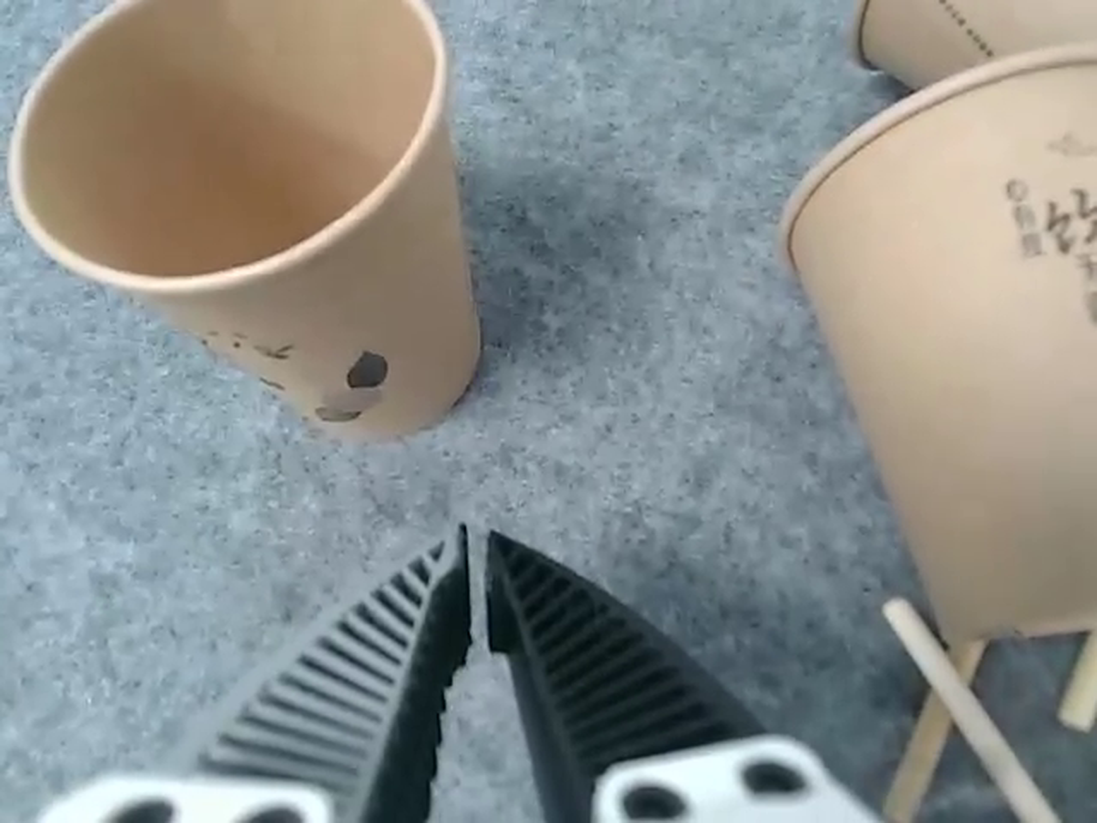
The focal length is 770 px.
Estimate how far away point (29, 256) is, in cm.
20.2
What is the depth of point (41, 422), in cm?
18.4
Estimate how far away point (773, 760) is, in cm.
7.4
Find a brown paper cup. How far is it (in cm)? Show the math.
Position in the image: (943, 230)
Edges: (940, 84), (940, 619)
Apparent size = 619 − 84 = 535 px
Actual size ≈ 8.1 cm
Distance from the camera = focal length × actual size ÷ apparent size = 770 × 8.1 ÷ 535 = 11.7 cm
